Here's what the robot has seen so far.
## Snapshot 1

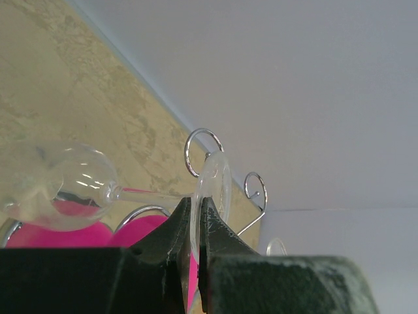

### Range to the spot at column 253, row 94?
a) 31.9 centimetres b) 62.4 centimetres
b

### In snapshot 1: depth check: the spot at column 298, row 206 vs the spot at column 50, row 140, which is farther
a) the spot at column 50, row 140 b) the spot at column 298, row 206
b

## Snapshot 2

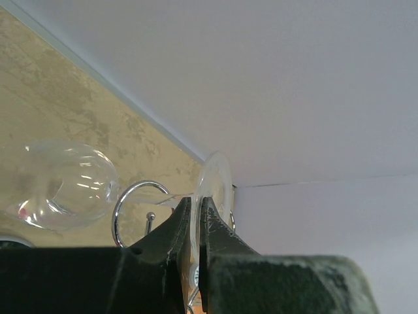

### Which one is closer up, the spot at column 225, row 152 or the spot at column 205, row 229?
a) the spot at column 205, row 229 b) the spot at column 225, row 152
a

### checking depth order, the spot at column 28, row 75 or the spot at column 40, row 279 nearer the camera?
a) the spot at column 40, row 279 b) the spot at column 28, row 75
a

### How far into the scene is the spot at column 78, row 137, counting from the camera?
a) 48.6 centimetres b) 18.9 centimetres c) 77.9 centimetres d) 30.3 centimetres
a

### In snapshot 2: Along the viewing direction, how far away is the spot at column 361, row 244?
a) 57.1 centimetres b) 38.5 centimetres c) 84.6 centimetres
c

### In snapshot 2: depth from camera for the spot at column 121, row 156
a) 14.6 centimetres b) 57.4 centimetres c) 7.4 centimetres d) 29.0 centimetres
b

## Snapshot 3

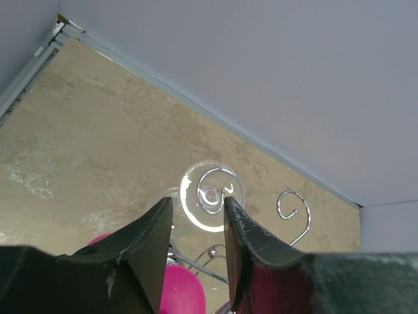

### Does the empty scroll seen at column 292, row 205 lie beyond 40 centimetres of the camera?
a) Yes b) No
a

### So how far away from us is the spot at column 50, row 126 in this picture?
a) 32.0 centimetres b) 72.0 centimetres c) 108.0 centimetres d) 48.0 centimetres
d

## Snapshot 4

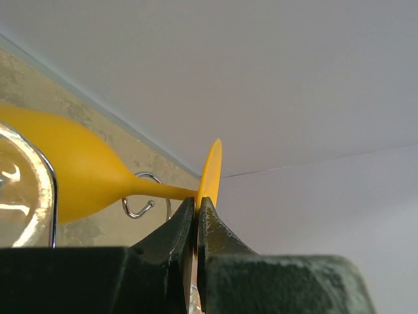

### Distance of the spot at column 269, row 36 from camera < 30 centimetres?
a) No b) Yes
a

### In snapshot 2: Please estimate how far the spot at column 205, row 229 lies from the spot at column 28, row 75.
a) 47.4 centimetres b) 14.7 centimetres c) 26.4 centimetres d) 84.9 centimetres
a

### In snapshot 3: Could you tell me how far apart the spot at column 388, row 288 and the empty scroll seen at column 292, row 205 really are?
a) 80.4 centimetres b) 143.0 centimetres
a

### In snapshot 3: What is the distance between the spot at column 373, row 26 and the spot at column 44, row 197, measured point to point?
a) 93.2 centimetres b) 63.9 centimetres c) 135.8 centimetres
b

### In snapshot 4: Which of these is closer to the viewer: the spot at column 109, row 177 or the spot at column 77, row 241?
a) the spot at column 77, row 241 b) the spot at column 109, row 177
b

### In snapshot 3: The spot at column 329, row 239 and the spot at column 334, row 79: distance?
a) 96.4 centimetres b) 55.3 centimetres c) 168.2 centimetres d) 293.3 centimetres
b

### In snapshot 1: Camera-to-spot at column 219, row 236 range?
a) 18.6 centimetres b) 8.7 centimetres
b

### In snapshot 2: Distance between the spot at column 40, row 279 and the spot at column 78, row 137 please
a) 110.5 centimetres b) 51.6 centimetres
b

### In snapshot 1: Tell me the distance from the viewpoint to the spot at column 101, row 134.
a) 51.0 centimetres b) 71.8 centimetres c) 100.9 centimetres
a

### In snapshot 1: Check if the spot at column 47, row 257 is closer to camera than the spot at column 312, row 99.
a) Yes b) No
a

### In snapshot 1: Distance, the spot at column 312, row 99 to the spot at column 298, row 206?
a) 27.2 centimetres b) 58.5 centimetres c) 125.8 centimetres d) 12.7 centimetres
b

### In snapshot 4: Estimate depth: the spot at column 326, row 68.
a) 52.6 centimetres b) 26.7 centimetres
a

